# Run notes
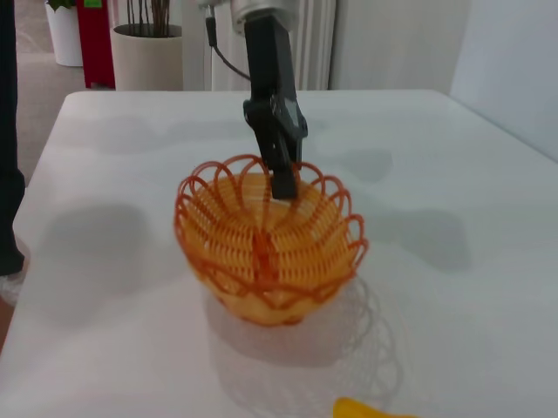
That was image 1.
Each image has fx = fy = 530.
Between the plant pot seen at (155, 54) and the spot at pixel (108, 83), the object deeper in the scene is the spot at pixel (108, 83).
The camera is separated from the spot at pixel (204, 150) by 24.5 inches.
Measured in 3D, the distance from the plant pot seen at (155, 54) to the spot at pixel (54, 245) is 77.4 inches.
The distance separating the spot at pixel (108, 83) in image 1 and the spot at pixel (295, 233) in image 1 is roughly 103.7 inches.
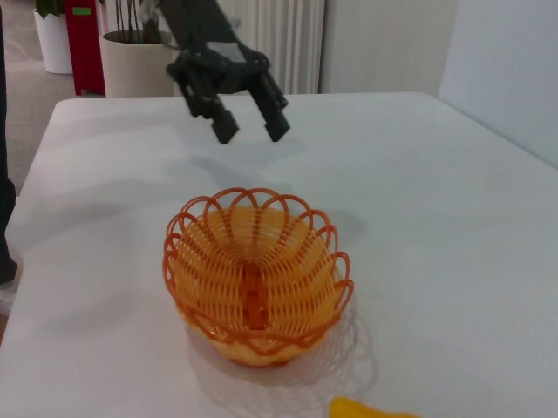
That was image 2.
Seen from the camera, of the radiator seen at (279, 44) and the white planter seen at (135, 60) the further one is the white planter.
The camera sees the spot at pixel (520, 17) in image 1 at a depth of 28.1 inches.
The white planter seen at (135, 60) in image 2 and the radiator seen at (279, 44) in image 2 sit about 29.4 inches from each other.
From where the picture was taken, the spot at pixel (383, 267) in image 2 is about 17.2 inches away.
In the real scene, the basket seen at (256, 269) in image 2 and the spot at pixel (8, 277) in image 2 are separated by 51.7 inches, point to point.
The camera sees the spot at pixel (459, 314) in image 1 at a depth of 15.1 inches.
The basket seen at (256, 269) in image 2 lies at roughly 16.5 inches from the camera.
